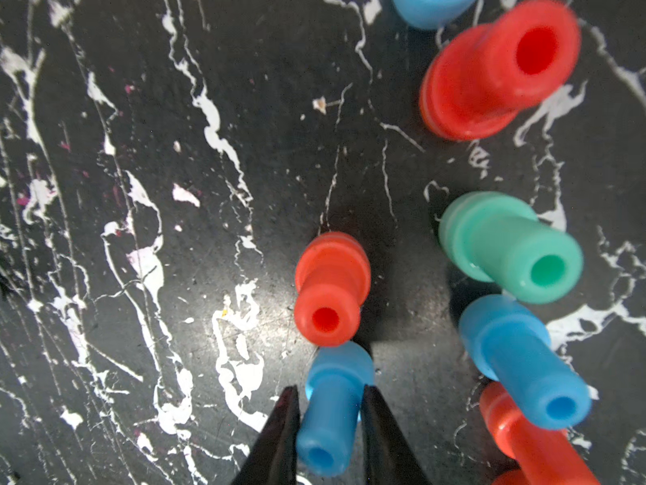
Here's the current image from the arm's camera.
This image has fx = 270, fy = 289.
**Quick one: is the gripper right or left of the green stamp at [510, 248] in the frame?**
left

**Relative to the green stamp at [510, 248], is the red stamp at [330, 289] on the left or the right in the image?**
left

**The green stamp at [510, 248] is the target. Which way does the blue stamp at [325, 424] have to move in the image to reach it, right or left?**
right

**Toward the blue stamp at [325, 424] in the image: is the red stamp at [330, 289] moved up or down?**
down

